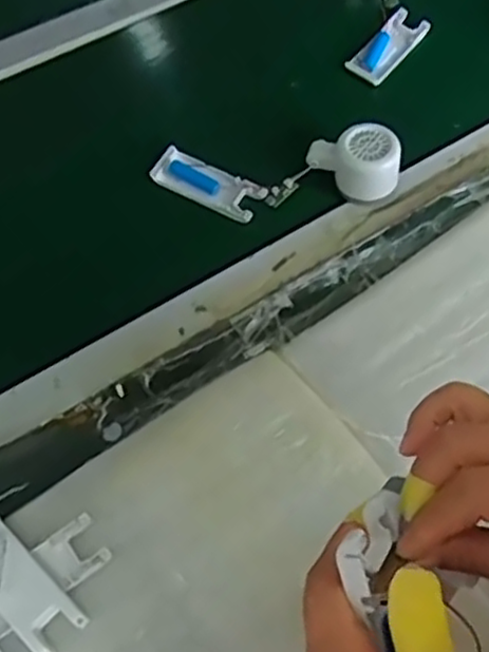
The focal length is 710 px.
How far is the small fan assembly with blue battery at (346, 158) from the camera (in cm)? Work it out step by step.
Edges: (151, 178), (401, 148)
Real span ≈ 22.8 cm
Apparent span = √((401 - 151)² + (178 - 148)²) = 252 px
Depth = focal length · real span / apparent span = 710 · 22.8 / 252 = 64.2 cm
